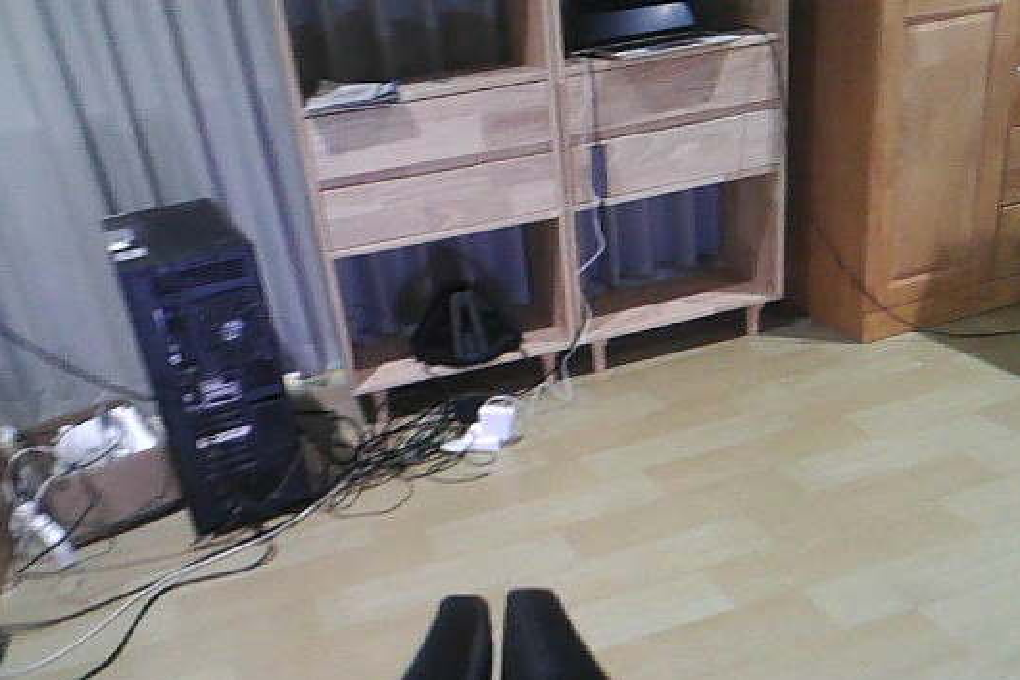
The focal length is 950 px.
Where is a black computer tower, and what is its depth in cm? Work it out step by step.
Position in the image: (187, 267)
Endpoints: (151, 380), (276, 341)
Size in pixels = sqrt((276 - 151)^2 + (380 - 341)^2) = 131 px
Real size: about 24.3 cm
Distance = focal length * real size / size in pixels = 950 * 24.3 / 131 = 176.2 cm
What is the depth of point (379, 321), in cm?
263.4
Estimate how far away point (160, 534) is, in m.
2.041
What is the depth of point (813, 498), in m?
1.843
